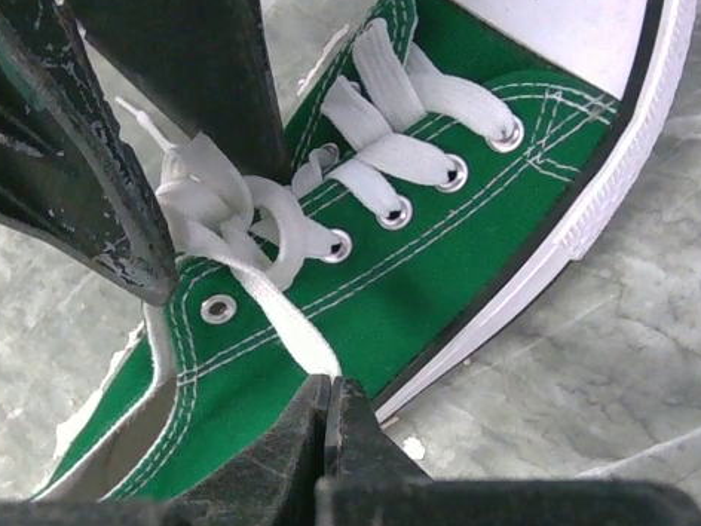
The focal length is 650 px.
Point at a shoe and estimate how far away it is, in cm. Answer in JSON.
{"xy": [477, 121], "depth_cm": 15.9}
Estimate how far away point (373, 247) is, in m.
0.171
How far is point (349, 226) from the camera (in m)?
0.168
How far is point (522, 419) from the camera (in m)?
0.193
